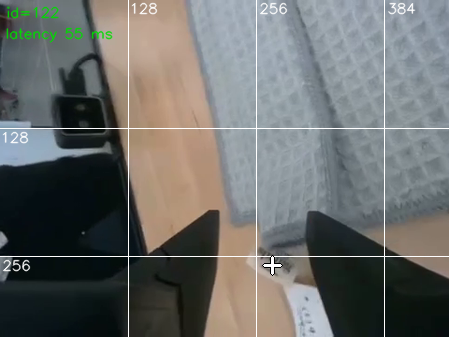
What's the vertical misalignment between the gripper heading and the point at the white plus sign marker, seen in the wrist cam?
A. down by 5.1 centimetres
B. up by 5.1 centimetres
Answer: A
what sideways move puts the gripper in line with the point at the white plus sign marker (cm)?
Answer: Right by 0.7 centimetres
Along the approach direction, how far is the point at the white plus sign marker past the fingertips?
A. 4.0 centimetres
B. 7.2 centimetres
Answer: A
